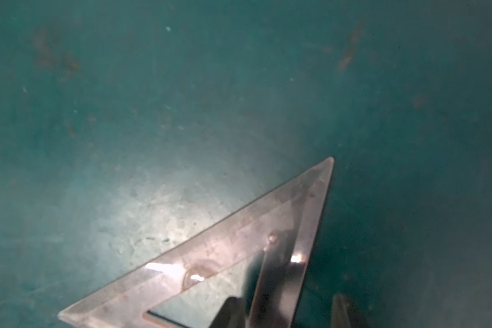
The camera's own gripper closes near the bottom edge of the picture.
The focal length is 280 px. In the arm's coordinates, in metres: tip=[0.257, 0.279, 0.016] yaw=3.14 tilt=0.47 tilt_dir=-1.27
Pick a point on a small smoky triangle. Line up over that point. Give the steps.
Small smoky triangle: pixel (245, 232)
Where the gripper would land: (283, 304)
Error right in the picture ≈ -0.014 m
Error up in the picture ≈ 0.024 m
Picture right, in the arm's axes = (cos(yaw), sin(yaw)) = (cos(3.14), sin(3.14)) = (-1.000, 0.002)
Picture up, in the arm's axes = (-sin(yaw), cos(yaw)) = (-0.002, -1.000)
Move = error right × picture right + error up × picture up = -0.014 × (-1.000, 0.002) + 0.024 × (-0.002, -1.000) = (0.014, -0.024) m
New position = tip + move = (0.257, 0.279) + (0.014, -0.024) = (0.271, 0.255) m
Length of the move = √(0.014² + (-0.024)²) = 0.028 m
Lined up before moving (within 0.02 m)? 0.028 ≥ 0.02, so no
